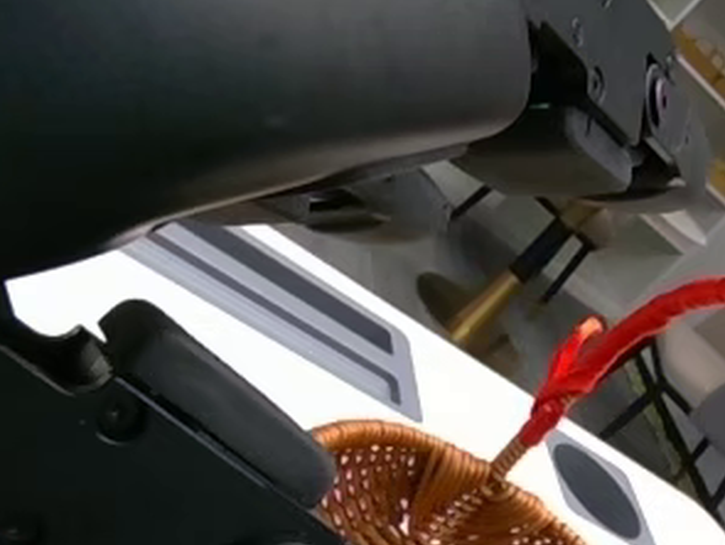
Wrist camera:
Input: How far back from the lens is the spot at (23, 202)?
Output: about 7 centimeters
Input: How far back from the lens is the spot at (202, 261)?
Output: about 53 centimeters
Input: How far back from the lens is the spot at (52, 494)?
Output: about 9 centimeters
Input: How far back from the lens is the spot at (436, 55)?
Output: about 8 centimeters
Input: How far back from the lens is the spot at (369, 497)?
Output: about 36 centimeters
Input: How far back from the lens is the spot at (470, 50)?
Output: about 9 centimeters
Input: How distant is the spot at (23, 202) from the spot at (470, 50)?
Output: about 4 centimeters
